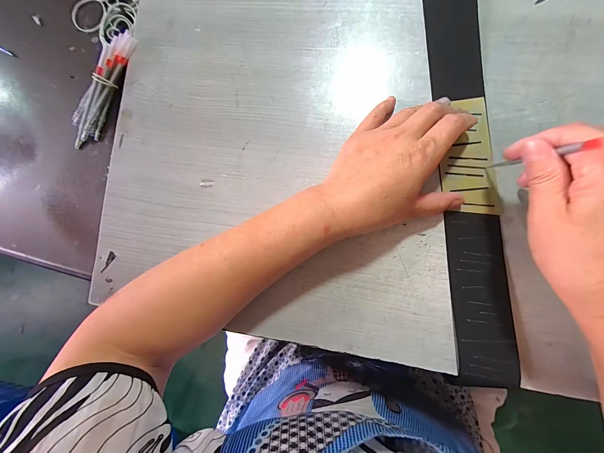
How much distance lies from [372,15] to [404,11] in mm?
33

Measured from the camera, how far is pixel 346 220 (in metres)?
0.209

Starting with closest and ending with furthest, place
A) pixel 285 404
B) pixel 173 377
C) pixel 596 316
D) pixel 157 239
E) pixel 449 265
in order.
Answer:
pixel 596 316, pixel 449 265, pixel 157 239, pixel 285 404, pixel 173 377

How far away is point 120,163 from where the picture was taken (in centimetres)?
29.5

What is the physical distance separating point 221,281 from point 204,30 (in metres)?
0.286

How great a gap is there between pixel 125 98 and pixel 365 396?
45.2cm

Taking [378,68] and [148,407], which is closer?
[148,407]

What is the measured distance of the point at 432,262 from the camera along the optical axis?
25.1 cm

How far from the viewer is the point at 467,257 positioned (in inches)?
9.68

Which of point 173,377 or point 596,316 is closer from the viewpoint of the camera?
point 596,316

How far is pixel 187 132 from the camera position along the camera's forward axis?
29.1cm

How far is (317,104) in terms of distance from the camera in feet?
0.904

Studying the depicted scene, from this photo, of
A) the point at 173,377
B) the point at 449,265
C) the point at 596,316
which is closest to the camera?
the point at 596,316

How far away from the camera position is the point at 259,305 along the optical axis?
26.4 centimetres

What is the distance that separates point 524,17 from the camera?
0.254 m

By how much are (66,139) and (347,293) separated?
372mm

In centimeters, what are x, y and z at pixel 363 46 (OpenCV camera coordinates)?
(6.6, -19.3, 27.4)

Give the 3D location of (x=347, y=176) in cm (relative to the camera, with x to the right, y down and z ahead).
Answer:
(3.9, -4.3, 22.1)

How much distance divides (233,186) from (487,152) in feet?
0.850

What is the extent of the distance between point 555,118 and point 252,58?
0.313 metres

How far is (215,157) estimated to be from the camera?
0.285 m

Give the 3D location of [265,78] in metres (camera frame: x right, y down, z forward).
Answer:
(-0.040, -0.163, 0.282)

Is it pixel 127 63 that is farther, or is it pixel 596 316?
pixel 127 63
